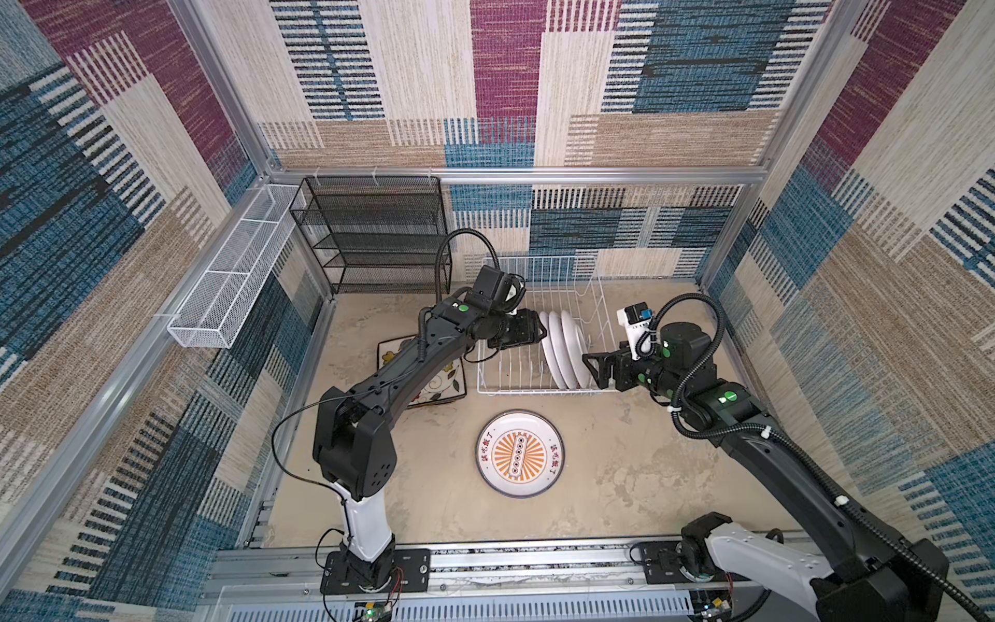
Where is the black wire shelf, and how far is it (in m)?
(369, 235), 1.113 m
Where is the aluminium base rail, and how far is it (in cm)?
(583, 582), 74.2 cm
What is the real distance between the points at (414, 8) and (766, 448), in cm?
89.3
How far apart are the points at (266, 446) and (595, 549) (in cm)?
77.8
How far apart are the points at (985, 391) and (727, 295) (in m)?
0.642
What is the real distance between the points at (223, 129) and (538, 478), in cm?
98.7
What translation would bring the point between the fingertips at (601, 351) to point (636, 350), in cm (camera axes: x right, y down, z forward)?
3.0, -1.0, -11.2
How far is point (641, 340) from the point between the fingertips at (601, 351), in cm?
12.5
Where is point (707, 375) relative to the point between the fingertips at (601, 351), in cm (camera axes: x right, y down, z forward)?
10.2, 2.0, -20.1
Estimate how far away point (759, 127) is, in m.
0.897
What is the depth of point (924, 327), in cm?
61.4
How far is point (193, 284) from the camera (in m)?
0.693
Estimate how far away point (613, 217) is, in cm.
109.4
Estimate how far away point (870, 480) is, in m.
0.718
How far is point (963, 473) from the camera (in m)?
0.572
